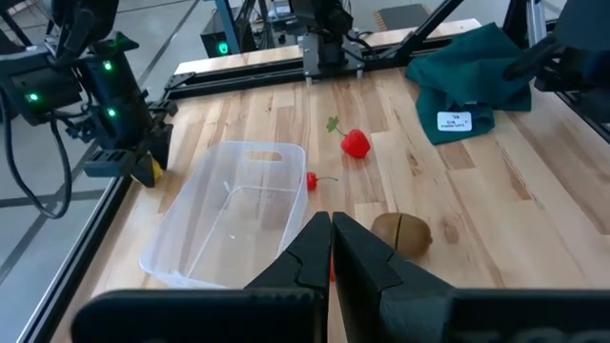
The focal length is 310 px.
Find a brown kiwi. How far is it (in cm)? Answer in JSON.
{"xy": [398, 228], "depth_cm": 34.0}
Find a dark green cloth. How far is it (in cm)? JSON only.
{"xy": [456, 74], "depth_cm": 51.2}
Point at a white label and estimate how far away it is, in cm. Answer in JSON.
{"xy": [454, 122], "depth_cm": 50.1}
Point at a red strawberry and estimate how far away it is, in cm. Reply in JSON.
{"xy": [355, 143], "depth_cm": 47.1}
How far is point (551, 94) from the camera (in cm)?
52.1
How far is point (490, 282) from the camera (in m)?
0.325
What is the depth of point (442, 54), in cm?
53.4
